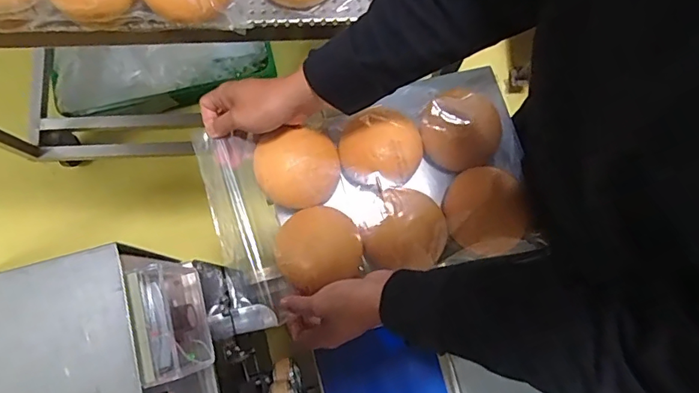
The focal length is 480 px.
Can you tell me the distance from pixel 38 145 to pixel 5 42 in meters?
0.775

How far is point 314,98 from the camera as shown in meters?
0.498

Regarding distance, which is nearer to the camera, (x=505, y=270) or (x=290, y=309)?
(x=505, y=270)

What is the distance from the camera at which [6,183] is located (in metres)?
1.297

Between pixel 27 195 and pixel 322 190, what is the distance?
115.5 centimetres

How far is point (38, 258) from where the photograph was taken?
1.317 meters

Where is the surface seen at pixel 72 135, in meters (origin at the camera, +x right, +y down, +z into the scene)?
(-0.728, -0.160, 1.269)

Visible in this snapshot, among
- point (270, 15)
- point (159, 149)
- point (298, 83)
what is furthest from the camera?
point (159, 149)

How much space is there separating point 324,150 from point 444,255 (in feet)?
0.574

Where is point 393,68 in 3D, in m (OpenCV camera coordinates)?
(0.042, -0.121, 0.459)

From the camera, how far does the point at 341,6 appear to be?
1.862 ft

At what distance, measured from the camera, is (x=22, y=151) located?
3.810 ft

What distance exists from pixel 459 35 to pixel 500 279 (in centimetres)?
22.1

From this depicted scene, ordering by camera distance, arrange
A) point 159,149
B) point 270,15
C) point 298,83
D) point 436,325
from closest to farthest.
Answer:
point 436,325 < point 298,83 < point 270,15 < point 159,149

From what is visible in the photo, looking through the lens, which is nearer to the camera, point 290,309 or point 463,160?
point 290,309

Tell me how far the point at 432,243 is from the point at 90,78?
1176mm

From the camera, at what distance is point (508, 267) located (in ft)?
1.405

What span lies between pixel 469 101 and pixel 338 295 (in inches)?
11.03

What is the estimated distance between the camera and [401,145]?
0.528 metres

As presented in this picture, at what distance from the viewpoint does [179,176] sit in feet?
4.697

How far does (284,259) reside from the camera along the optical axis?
20.25 inches

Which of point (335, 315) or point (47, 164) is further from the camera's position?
point (47, 164)

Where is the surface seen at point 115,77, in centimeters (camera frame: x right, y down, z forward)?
(-64.7, -32.8, 133.6)
